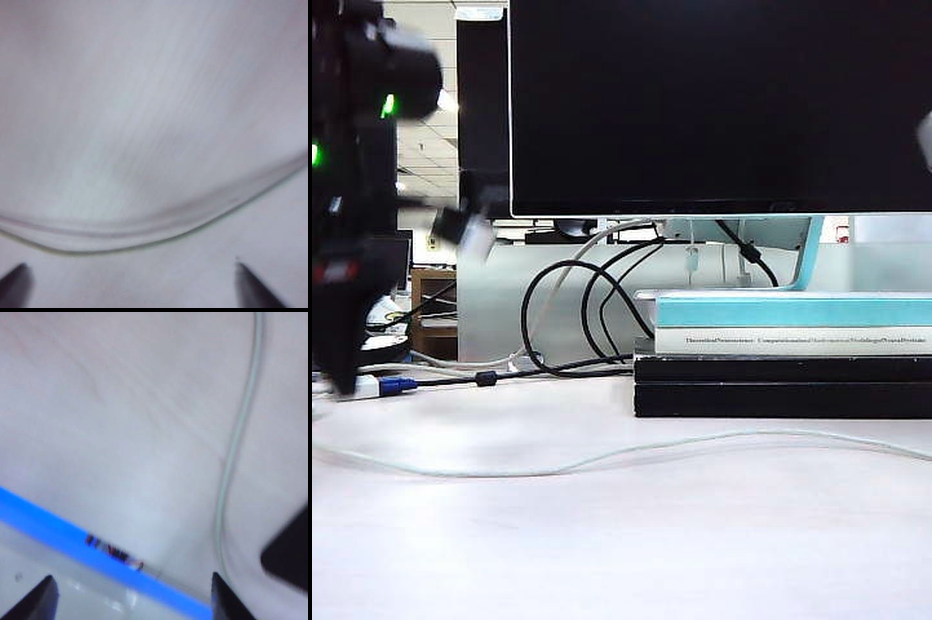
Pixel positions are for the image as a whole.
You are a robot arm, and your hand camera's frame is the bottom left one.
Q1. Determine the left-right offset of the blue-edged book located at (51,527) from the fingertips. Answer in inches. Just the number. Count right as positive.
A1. -3.1

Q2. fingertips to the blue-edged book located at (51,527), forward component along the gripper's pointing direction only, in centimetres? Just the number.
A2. 10.1

